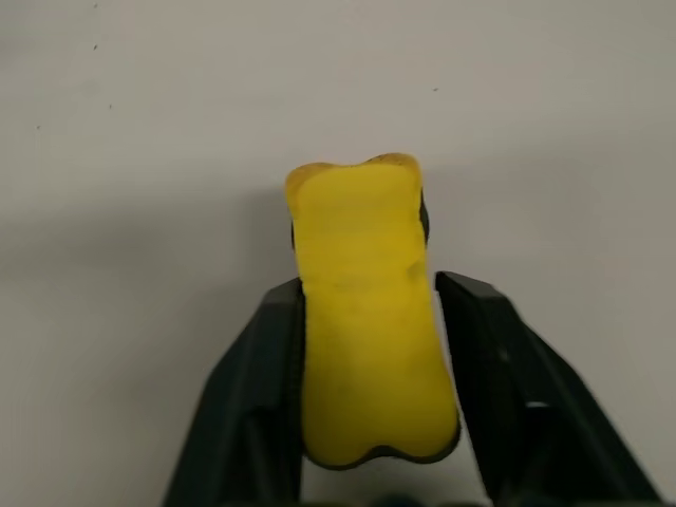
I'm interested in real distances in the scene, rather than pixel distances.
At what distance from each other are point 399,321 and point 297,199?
3.6 centimetres

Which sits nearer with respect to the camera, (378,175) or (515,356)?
(515,356)

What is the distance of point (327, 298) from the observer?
8.7cm

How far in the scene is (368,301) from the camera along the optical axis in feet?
0.280

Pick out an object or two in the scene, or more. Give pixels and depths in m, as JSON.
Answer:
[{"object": "yellow eraser", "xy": [364, 306], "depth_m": 0.085}]

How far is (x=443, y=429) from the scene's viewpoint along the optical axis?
0.077 metres

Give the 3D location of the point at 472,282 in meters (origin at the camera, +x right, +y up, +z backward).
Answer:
(0.032, -0.007, -0.094)

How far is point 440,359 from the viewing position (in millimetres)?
83

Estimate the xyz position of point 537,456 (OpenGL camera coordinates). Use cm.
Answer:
(3.2, -3.2, -6.4)

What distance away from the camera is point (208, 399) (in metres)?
0.063

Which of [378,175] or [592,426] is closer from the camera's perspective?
[592,426]

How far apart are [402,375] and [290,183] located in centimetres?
5.1

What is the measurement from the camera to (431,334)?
84mm

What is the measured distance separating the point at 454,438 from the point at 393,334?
2.2cm

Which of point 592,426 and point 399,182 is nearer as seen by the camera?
point 592,426

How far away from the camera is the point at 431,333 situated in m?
0.085

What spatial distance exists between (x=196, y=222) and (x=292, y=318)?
0.199 feet

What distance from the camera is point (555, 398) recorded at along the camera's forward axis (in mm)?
63
